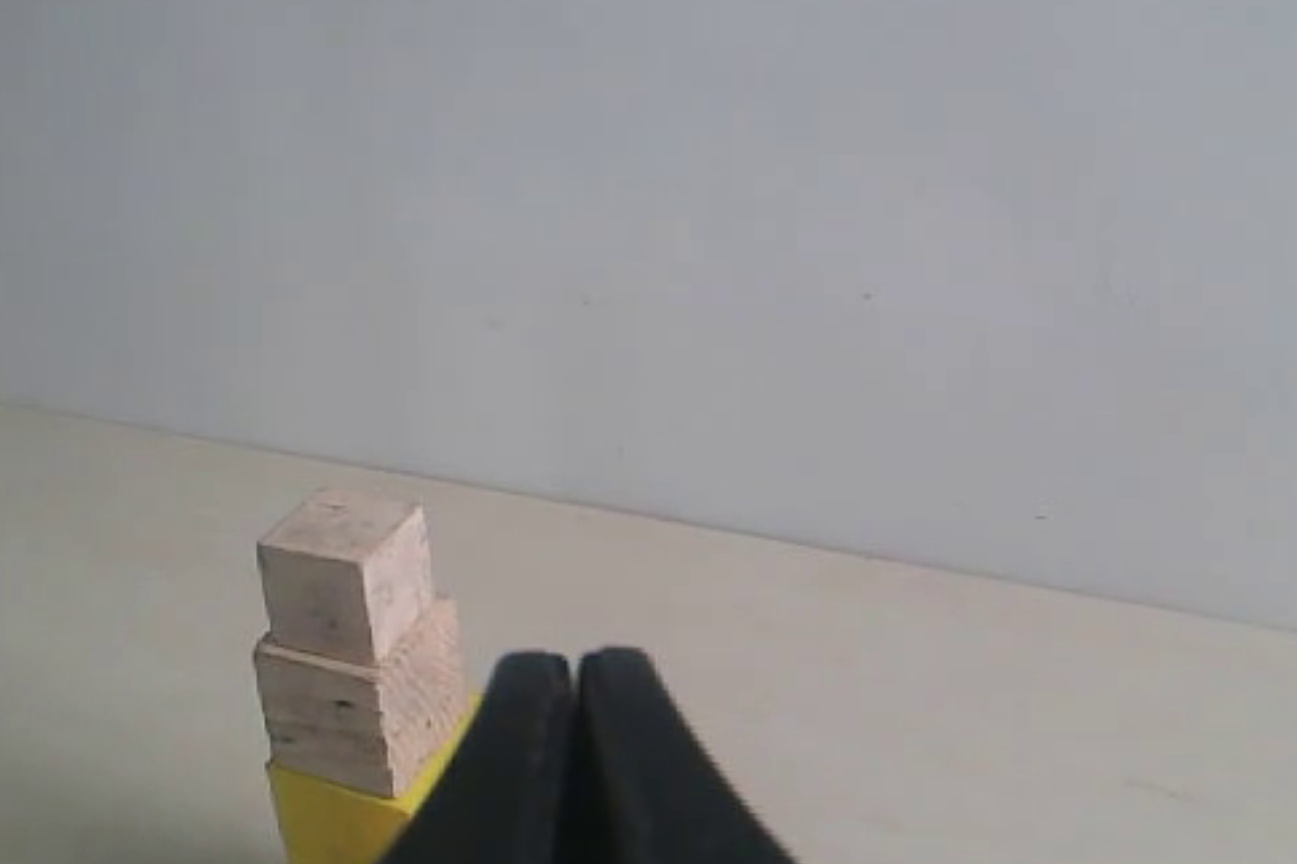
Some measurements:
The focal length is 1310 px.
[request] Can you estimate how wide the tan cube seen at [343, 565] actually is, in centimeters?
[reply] 5.3 cm
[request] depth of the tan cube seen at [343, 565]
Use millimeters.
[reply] 402 mm
